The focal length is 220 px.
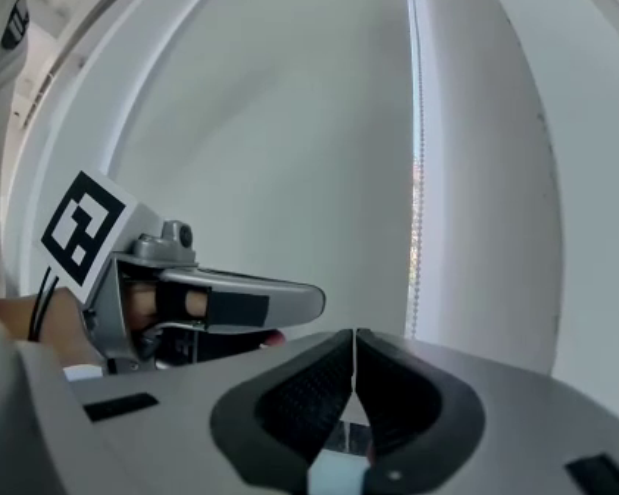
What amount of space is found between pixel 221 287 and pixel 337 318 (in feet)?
0.582

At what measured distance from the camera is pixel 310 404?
83 millimetres

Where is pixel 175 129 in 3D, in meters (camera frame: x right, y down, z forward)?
(-0.286, -0.229, 0.405)

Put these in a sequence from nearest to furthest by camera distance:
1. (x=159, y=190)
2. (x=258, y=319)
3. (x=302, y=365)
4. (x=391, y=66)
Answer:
(x=302, y=365) < (x=258, y=319) < (x=391, y=66) < (x=159, y=190)

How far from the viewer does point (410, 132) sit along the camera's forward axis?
0.807ft

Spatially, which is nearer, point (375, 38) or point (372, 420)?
point (372, 420)

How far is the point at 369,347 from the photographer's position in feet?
0.292

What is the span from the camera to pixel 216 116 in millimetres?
368

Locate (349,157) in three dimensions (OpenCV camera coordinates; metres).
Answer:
(0.050, -0.119, 0.276)

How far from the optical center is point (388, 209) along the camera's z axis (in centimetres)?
25.2

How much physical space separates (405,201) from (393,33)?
0.320 meters

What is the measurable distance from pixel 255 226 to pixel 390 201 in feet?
0.613

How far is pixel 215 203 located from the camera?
0.345 m

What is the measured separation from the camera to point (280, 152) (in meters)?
0.313

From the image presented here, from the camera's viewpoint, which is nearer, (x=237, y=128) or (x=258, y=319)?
(x=258, y=319)

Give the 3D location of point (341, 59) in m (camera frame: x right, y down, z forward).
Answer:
(0.040, -0.312, 0.292)

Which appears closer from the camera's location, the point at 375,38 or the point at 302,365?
the point at 302,365

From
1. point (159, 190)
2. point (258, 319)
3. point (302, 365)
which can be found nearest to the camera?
point (302, 365)

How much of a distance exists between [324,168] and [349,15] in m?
0.348

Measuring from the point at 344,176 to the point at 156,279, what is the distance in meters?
0.233

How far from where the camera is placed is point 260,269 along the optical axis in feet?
1.009

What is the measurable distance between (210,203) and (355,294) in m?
0.259

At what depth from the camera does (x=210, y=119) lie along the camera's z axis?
37.2cm
